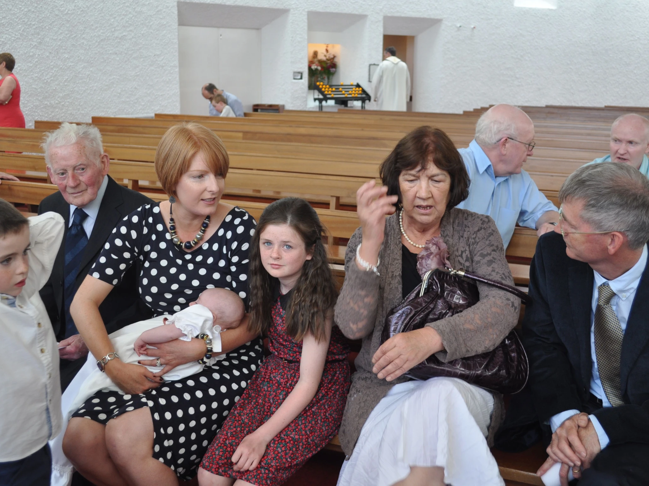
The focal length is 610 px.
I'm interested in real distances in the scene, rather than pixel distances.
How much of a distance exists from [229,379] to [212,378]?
0.05 metres

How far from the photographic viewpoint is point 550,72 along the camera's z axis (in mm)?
12480

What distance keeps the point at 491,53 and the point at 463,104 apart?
1103 millimetres

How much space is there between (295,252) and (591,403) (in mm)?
935

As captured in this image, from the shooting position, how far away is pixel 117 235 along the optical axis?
192 centimetres

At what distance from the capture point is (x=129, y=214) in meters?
1.96

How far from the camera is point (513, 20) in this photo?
12.0 m

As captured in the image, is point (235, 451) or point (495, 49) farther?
point (495, 49)

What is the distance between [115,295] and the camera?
2.09m

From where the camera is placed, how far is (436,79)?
12.0m

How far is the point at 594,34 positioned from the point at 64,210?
500 inches

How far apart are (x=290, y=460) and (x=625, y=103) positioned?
1338 centimetres

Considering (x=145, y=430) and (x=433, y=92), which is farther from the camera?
(x=433, y=92)

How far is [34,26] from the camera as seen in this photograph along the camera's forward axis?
7.90 metres

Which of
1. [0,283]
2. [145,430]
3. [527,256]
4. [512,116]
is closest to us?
[0,283]

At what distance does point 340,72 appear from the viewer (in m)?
12.3

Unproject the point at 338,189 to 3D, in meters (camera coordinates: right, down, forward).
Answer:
(0.07, -0.27, 3.11)

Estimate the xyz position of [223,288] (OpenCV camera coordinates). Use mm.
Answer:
(-313, 142, 1897)

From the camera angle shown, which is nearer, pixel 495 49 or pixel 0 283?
pixel 0 283

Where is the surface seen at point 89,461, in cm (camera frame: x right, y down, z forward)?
(-63, 59, 165)

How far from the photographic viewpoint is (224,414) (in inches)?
70.8

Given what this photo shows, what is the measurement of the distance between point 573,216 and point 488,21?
37.4 feet

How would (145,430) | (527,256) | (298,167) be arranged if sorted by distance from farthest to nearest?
(298,167) > (527,256) > (145,430)
